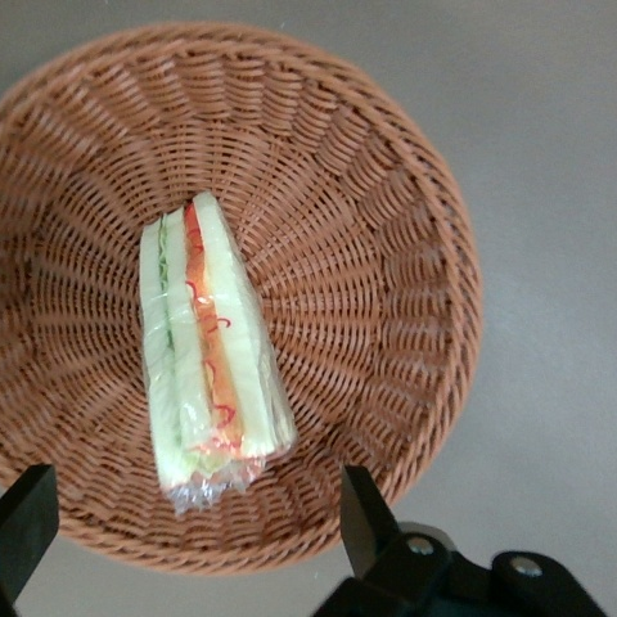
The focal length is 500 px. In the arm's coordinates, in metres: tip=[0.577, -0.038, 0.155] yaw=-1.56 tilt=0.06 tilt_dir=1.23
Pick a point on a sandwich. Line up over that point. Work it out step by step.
Sandwich: pixel (205, 366)
Where the gripper would land: (212, 440)
Error right in the image ≈ -0.004 m
Error up in the image ≈ 0.024 m
Image right, in the arm's axes = (cos(yaw), sin(yaw)) = (cos(-1.56), sin(-1.56)) = (0.011, -1.000)
Image up, in the arm's axes = (-sin(yaw), cos(yaw)) = (1.000, 0.011)
Move = error right × image right + error up × image up = -0.004 × (0.011, -1.000) + 0.024 × (1.000, 0.011) = (0.024, 0.004) m
Goal = tip + move = (0.577, -0.038) + (0.024, 0.004) = (0.601, -0.034) m
Length of the move = √(0.024² + 0.004²) = 0.024 m
Lined up before moving (within 0.02 m)? 0.024 ≥ 0.02, so no
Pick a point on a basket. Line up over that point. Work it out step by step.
Basket: pixel (365, 166)
Where the gripper would land: (212, 440)
Error right in the image ≈ 0.074 m
Error up in the image ≈ 0.114 m
Image right, in the arm's axes = (cos(yaw), sin(yaw)) = (cos(-1.56), sin(-1.56)) = (0.011, -1.000)
Image up, in the arm's axes = (-sin(yaw), cos(yaw)) = (1.000, 0.011)
Move = error right × image right + error up × image up = 0.074 × (0.011, -1.000) + 0.114 × (1.000, 0.011) = (0.115, -0.073) m
Goal = tip + move = (0.577, -0.038) + (0.115, -0.073) = (0.692, -0.111) m
Length of the move = √(0.115² + (-0.073)²) = 0.136 m
Lined up before moving (within 0.02 m)? 0.136 ≥ 0.02, so no
